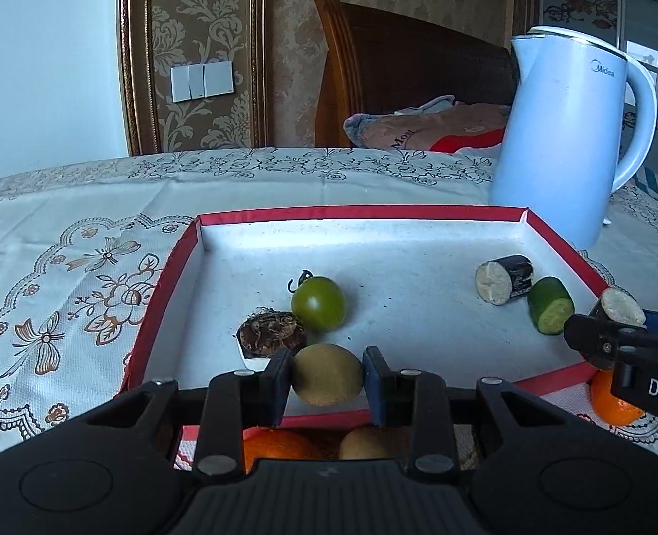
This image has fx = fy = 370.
Where in the image can you see a red-edged tray? (Use can't see it if it's out of view.) Answer: [360, 212]
Tell me how far into the scene the green tomato sits, measured from the camera. Report lengths in cm. (Use can't see it if it's out of view.) Answer: about 22.4 centimeters
Locate the brown rough chunk with one point. (Use can't see it if it's out of view.) Answer: [272, 333]
Measure point [558, 429] to the brown kiwi at pixel [327, 373], straight line. Report lengths in cm. (Use can't see it if it's out of view.) Answer: about 8.9 centimeters
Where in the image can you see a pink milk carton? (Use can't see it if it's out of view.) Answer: can't see it
